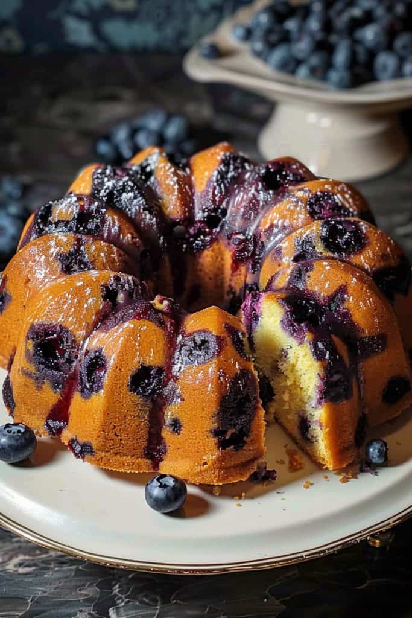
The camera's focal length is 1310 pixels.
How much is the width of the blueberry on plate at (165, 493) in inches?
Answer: 0.7
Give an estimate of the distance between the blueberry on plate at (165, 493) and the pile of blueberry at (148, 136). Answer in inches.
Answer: 18.3
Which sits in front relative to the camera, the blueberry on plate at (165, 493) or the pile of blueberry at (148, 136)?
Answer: blueberry on plate
